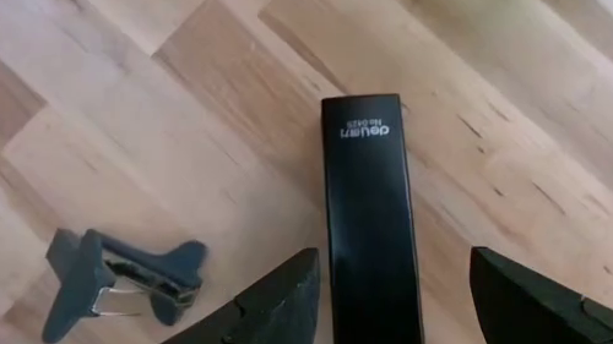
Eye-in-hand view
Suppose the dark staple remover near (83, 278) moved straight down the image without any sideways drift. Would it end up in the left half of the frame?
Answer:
yes
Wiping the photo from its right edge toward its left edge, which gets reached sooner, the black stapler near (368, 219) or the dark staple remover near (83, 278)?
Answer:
the black stapler
